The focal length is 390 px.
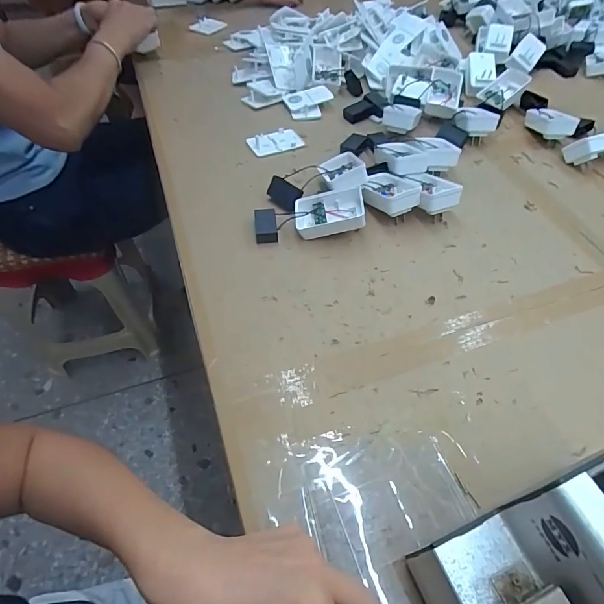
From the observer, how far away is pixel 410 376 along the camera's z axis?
39.6 cm

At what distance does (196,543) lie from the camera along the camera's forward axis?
0.261 meters

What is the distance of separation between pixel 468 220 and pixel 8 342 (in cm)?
139.6

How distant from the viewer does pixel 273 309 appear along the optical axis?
0.451 metres

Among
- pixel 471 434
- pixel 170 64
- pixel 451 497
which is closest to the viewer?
pixel 451 497

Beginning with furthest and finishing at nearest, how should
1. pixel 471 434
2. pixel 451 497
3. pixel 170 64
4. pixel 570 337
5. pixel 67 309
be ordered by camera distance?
pixel 67 309 → pixel 170 64 → pixel 570 337 → pixel 471 434 → pixel 451 497

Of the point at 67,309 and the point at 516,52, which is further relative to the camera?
the point at 67,309

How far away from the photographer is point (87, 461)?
0.332 metres

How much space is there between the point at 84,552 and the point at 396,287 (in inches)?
40.32

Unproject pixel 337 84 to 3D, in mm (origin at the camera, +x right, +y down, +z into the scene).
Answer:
(70, -419, 771)

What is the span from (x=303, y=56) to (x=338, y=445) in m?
0.706

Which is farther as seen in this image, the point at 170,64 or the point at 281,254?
the point at 170,64

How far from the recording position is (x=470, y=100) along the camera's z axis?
2.577 ft

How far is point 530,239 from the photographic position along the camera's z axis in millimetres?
527

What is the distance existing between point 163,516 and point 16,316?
1.380 m

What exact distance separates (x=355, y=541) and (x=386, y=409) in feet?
0.390

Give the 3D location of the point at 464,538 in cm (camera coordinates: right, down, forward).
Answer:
(10.4, 15.2, 23.7)

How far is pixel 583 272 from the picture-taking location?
492 millimetres

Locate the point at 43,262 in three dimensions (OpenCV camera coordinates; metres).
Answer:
(-0.582, -0.086, 0.925)

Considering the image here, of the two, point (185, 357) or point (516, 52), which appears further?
point (185, 357)

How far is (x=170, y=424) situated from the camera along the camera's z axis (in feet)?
3.722

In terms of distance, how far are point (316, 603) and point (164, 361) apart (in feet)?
3.656

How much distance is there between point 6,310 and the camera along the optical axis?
4.513ft
